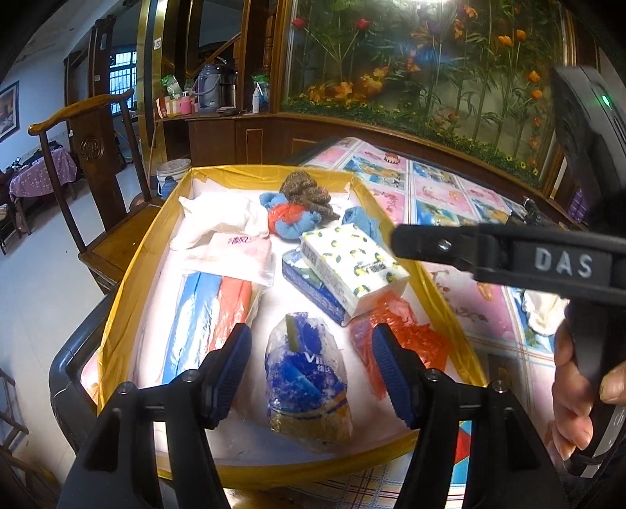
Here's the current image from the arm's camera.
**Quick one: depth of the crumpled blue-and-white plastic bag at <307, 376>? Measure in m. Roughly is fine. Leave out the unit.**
0.11

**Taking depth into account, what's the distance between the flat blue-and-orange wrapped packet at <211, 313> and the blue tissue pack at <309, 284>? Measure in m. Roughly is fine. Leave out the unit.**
0.08

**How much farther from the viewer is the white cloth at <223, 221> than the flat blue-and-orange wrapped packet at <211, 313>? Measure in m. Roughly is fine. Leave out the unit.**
0.08

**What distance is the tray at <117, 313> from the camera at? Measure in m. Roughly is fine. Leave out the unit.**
0.12

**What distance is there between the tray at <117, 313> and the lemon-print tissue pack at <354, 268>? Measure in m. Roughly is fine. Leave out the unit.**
0.16

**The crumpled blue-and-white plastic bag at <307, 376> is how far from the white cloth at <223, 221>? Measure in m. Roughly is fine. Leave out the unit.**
0.16

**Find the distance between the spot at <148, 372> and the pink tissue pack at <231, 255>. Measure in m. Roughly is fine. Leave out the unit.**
0.11

